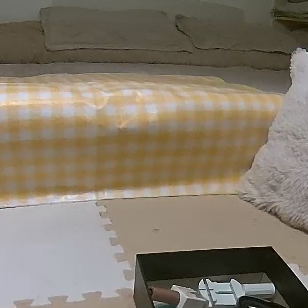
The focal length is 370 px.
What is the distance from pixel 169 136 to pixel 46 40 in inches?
46.09

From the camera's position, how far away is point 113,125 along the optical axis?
26.40 inches

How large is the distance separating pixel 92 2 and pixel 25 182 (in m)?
1.58

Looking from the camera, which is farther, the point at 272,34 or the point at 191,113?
the point at 272,34

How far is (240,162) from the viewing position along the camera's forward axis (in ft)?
2.67

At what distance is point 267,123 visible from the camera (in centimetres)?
78.5

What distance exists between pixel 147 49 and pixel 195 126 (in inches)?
44.88

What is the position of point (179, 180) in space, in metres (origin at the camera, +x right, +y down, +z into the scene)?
(0.055, 0.055, 0.791)

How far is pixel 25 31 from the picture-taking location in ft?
5.48

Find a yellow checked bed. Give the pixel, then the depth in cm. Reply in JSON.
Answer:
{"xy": [63, 135], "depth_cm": 65.1}

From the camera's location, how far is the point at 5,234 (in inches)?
23.26

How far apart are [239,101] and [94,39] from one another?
1.14 metres

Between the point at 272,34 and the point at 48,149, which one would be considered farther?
the point at 272,34

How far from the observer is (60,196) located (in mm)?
723

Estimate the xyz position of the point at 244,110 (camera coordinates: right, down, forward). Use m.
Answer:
(0.189, -0.096, 0.758)

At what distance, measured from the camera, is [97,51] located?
168.0 centimetres

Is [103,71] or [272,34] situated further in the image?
[272,34]

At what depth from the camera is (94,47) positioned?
1.67 meters
